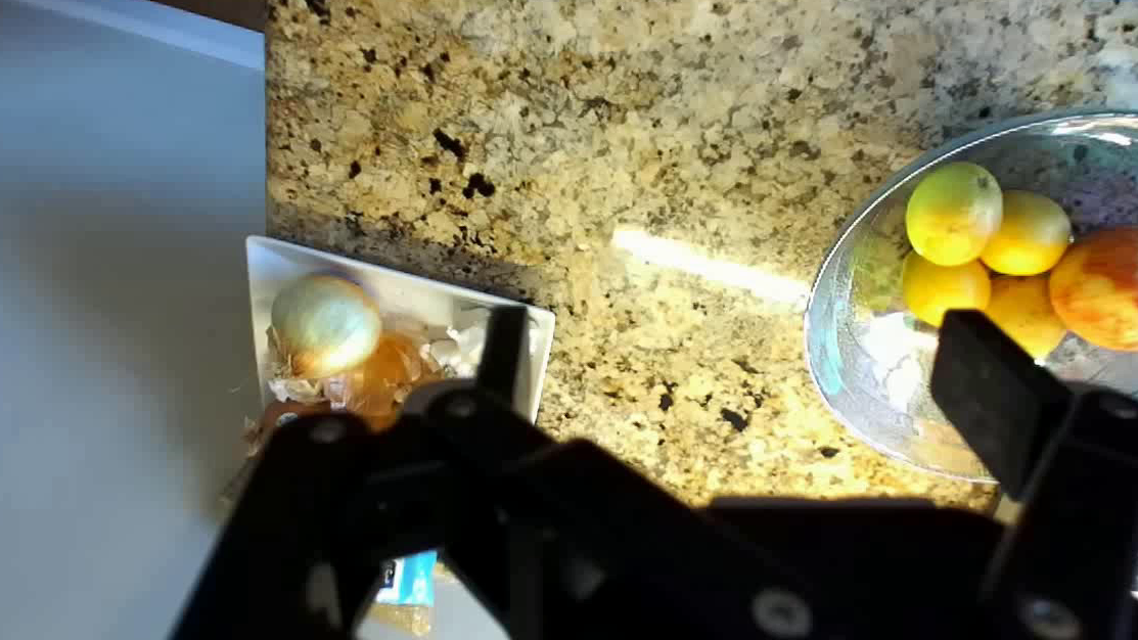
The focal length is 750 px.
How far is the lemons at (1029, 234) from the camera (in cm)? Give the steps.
Physical span ≈ 5.5 cm
Endpoints: (1014, 275), (1045, 197)
Apparent span = √((1045 − 1014)² + (275 − 197)²) = 84 px
Depth = focal length × physical span / apparent span = 750 × 5.5 / 84 = 49.1 cm
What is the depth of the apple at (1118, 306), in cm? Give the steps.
Physical span ≈ 8.0 cm
Endpoints: (1106, 228), (1125, 351)
Apparent span = √((1125 − 1106)² + (351 − 228)²) = 124 px
Depth = focal length × physical span / apparent span = 750 × 8.0 / 124 = 48.4 cm
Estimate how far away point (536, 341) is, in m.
0.654
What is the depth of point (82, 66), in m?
1.340
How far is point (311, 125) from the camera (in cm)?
60.1
